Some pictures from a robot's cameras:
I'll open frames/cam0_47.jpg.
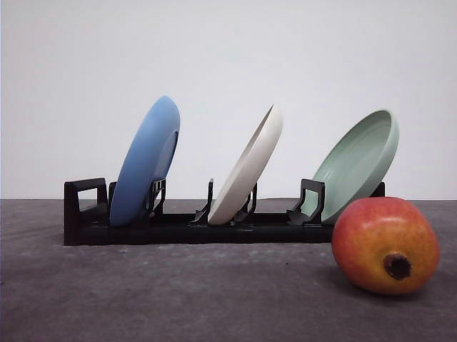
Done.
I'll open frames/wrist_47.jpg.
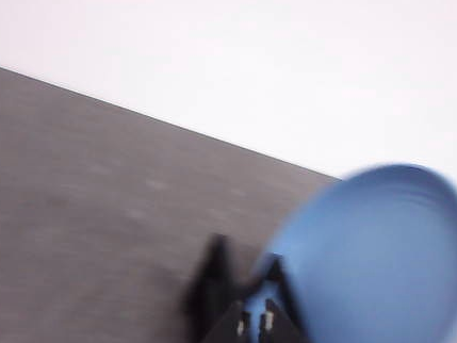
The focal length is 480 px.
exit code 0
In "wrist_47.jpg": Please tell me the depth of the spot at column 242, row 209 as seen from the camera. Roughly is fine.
24 in.
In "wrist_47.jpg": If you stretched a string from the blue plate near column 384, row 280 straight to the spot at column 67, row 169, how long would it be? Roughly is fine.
14 in.
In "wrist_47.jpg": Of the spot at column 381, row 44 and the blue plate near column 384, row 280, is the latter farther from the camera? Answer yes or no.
No.
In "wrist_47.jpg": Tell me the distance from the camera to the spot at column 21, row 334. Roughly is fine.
13 in.
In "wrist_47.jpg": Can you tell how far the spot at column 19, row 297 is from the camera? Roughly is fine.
14 in.
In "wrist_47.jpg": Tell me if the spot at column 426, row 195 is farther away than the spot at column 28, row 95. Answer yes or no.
No.
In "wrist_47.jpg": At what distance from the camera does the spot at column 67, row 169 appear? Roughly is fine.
21 in.
